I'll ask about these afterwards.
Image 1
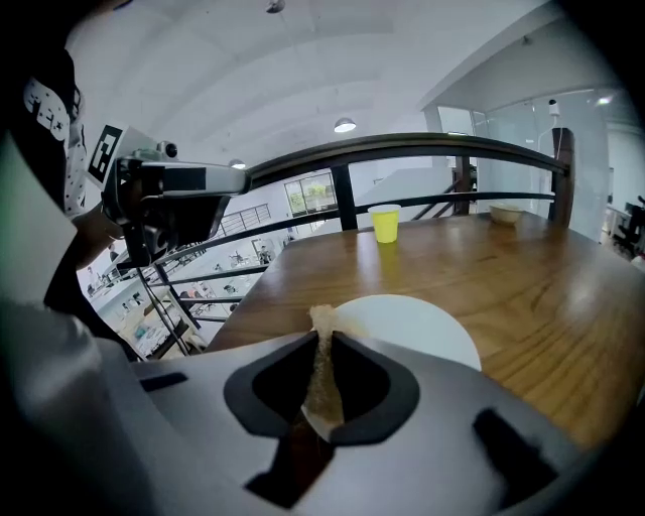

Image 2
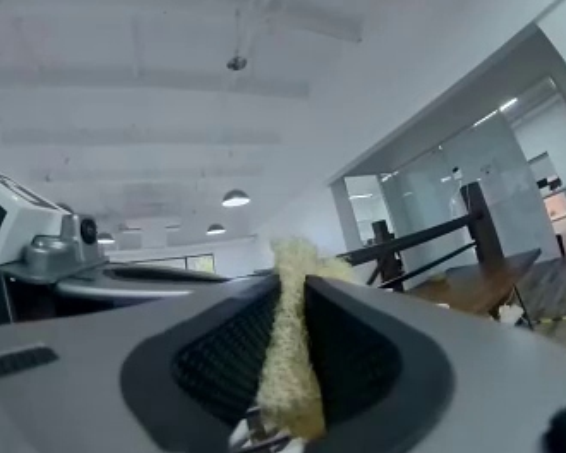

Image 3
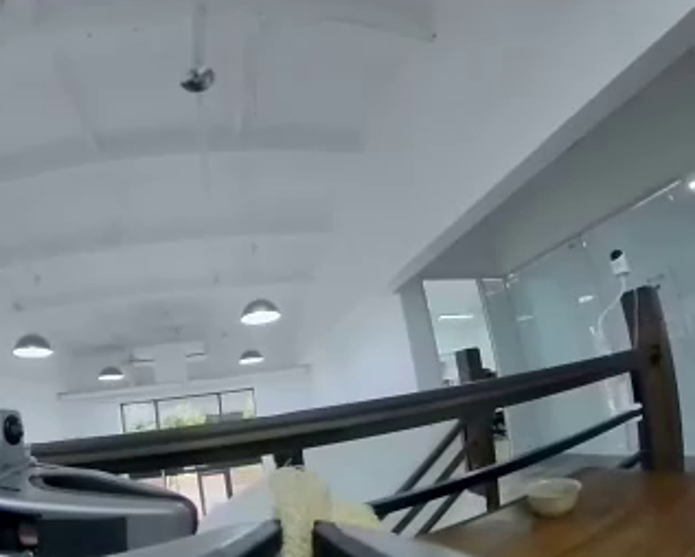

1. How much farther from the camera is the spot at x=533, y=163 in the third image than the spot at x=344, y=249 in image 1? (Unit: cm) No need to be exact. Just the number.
154
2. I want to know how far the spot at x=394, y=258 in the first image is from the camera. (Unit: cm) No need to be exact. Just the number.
27
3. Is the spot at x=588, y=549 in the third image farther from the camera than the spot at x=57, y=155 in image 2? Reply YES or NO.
NO
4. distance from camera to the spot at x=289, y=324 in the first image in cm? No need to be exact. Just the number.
18
